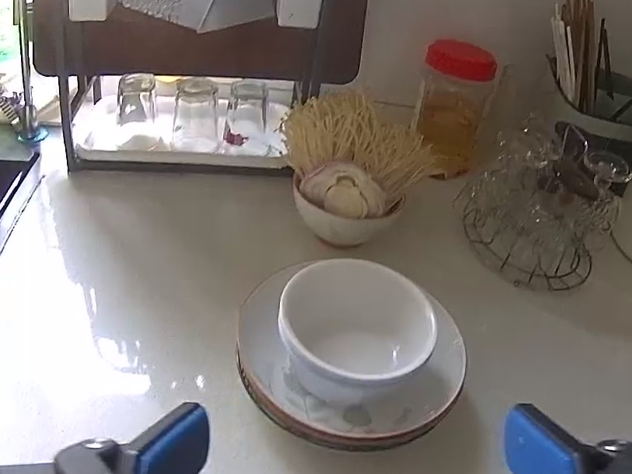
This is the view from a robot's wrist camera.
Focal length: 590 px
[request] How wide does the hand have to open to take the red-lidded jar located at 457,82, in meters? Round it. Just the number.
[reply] 0.09
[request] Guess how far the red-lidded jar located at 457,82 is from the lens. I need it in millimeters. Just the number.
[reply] 698
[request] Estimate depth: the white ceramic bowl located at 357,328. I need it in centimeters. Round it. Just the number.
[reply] 49
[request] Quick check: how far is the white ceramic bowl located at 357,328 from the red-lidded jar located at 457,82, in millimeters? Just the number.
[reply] 375
